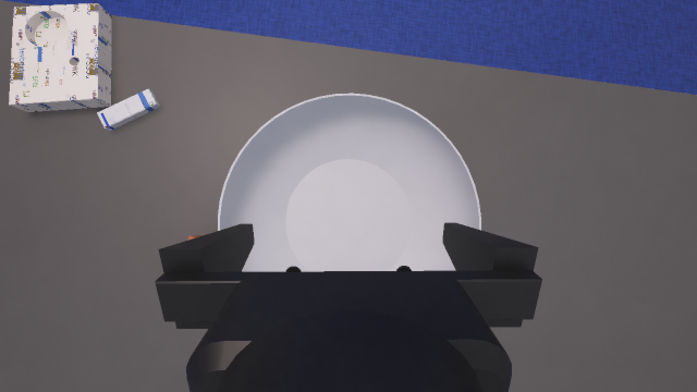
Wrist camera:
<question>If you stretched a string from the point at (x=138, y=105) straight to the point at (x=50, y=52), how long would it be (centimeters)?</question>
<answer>10.1</answer>
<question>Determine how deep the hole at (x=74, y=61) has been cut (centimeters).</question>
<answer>0.7</answer>
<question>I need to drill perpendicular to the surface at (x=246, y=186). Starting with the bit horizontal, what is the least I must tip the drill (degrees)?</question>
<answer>34</answer>
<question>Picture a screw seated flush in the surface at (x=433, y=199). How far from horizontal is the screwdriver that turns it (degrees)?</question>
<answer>53</answer>
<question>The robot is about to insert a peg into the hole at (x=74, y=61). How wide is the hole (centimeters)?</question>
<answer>1.0</answer>
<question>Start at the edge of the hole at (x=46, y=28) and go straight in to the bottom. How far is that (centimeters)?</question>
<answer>0.9</answer>
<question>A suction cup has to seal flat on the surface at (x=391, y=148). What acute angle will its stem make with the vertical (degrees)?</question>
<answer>36</answer>
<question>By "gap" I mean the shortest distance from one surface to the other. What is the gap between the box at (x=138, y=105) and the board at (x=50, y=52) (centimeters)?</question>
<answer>0.6</answer>
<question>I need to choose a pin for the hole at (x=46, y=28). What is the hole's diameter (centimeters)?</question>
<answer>4.2</answer>
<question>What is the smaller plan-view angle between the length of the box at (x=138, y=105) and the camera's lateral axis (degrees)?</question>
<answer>30</answer>
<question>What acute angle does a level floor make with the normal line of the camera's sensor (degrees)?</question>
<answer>82</answer>
